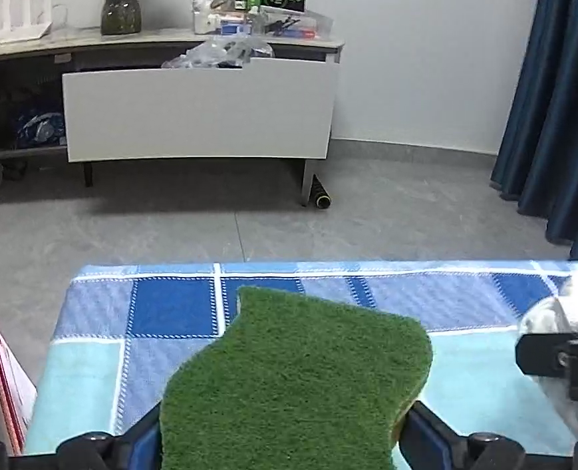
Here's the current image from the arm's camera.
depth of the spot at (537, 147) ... 1.41 m
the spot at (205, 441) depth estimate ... 0.11 m
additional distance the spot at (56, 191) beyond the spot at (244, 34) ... 0.18 m
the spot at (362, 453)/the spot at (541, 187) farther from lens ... the spot at (541, 187)
